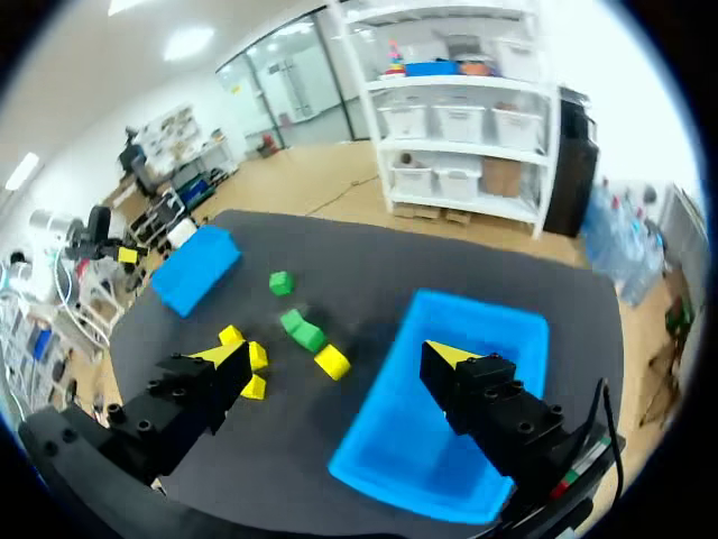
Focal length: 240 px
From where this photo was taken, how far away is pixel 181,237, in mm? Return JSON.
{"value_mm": 2171}

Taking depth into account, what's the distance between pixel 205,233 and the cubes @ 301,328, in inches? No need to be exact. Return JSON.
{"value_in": 18}

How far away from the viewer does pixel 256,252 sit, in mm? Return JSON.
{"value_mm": 550}

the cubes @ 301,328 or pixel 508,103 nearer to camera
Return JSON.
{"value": "cubes @ 301,328"}

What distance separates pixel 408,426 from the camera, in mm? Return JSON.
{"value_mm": 220}

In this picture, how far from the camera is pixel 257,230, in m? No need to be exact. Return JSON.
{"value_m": 0.62}

